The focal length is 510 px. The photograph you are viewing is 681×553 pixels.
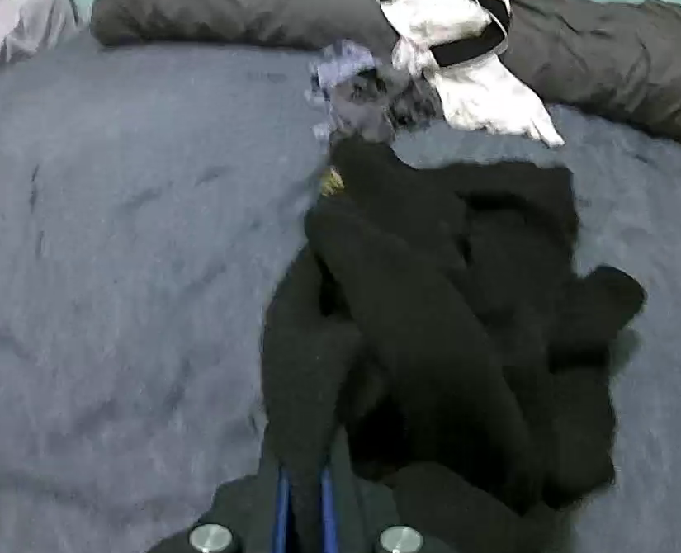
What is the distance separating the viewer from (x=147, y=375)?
35.8 cm

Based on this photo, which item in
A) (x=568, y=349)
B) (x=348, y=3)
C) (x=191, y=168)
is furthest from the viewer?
(x=348, y=3)

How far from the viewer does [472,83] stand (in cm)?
80.1

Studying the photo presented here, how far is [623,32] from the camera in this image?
0.745 meters

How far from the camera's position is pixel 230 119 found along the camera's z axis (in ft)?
2.311

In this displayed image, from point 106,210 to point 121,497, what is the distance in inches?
13.59

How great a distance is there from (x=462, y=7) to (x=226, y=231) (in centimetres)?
61.6

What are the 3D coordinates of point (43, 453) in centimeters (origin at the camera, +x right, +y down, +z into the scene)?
(-21.2, 12.5, 30.3)

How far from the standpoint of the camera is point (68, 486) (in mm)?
285

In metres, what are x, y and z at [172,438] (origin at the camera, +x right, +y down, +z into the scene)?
(-0.114, 0.110, 0.320)

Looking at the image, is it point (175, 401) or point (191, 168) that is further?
point (191, 168)

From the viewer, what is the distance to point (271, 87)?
0.799 m

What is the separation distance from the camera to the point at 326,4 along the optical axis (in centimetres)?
87.5

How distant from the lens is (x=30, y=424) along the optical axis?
0.321 m

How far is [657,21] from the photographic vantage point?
751 mm

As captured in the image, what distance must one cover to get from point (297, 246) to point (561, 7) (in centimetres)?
75.0

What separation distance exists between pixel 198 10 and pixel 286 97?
388 millimetres

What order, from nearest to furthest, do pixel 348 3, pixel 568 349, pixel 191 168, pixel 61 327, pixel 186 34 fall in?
pixel 568 349, pixel 61 327, pixel 191 168, pixel 348 3, pixel 186 34

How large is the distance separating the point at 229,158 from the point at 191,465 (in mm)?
416

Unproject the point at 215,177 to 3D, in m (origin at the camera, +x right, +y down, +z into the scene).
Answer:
(-0.146, -0.119, 0.578)

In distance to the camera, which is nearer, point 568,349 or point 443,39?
point 568,349

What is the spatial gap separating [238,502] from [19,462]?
0.308 m

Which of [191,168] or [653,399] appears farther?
[191,168]
